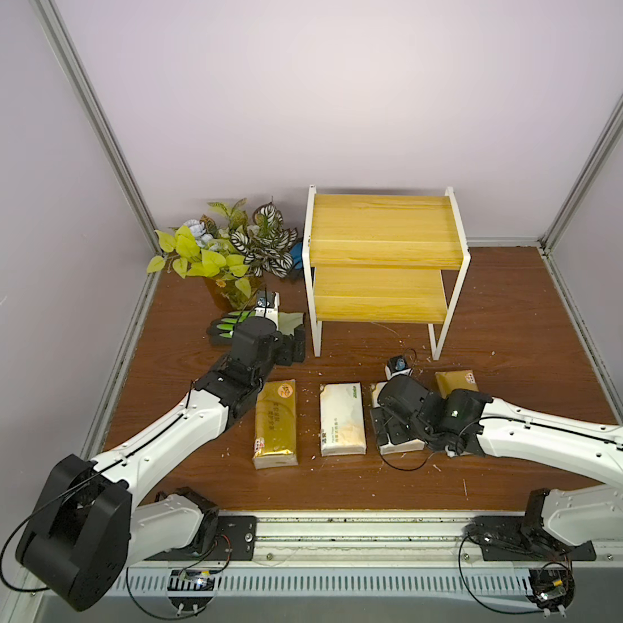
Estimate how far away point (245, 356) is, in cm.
63.7
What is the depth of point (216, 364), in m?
0.660
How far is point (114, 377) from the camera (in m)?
1.023
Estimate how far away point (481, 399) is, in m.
0.572
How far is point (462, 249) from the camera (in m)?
0.727
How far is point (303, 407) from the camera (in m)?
0.911
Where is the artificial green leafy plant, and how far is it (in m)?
(231, 242), 0.848 m
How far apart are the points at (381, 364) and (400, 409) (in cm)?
36.0
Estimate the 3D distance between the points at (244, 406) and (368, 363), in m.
0.425
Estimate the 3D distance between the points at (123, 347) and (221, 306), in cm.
27.2
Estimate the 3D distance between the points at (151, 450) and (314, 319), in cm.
44.2
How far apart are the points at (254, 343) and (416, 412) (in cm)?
26.5
